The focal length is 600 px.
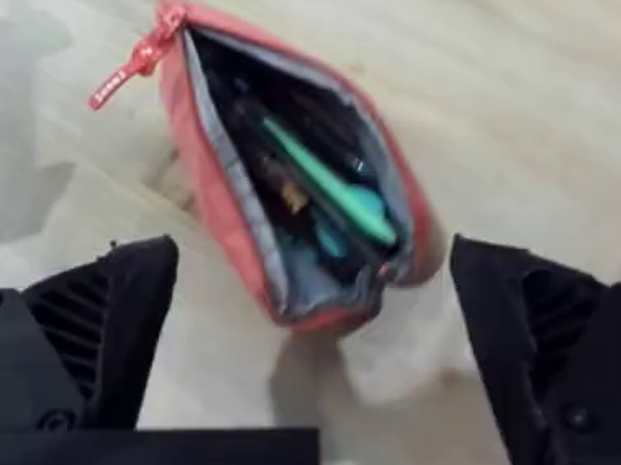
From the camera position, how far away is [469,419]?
0.334m

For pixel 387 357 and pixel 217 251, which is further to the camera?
pixel 217 251

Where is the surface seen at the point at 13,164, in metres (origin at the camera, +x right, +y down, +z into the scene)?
(-0.219, -0.050, 0.440)

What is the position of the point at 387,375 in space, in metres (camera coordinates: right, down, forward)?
(0.044, 0.083, 0.349)

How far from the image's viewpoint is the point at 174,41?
1.058 ft

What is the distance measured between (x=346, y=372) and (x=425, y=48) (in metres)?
0.217

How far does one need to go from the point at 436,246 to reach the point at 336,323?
7.6 cm

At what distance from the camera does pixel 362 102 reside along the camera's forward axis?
0.282 metres

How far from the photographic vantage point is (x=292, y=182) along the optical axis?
1.144ft

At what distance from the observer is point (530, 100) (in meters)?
0.372

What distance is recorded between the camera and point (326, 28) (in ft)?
1.363

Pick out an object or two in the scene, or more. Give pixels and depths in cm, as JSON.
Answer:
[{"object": "pencil pouch", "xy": [289, 167], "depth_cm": 34.7}]

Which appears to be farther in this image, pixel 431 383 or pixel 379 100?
pixel 379 100

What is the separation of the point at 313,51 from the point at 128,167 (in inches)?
6.03

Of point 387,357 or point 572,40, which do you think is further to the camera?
point 572,40

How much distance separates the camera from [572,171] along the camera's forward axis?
1.167 ft

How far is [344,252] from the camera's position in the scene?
33.8cm

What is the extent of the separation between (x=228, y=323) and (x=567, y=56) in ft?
0.892
